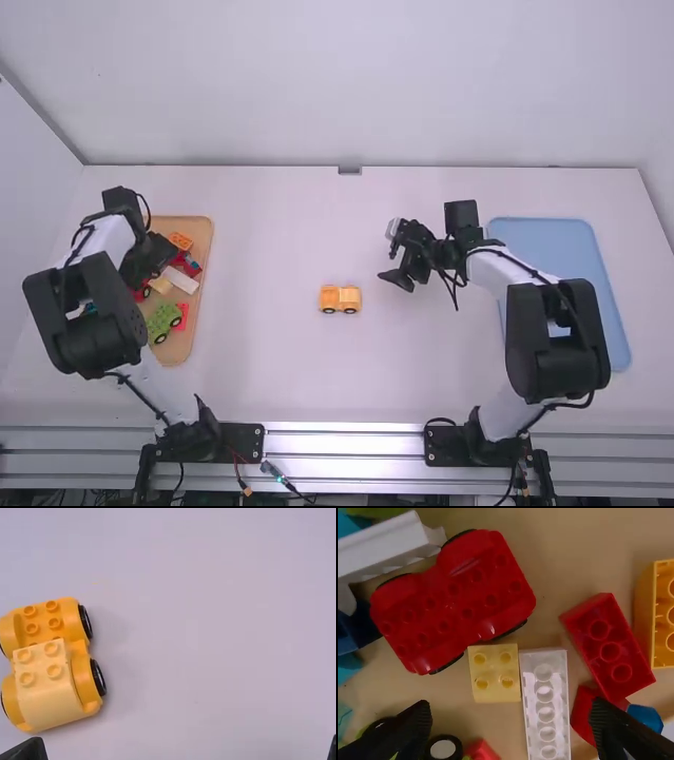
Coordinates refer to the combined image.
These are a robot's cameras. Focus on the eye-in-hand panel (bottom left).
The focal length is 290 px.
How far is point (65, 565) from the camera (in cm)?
26.2
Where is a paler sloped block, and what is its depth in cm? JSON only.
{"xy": [50, 695], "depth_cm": 17.1}
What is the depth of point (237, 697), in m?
0.213
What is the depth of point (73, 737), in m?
0.195
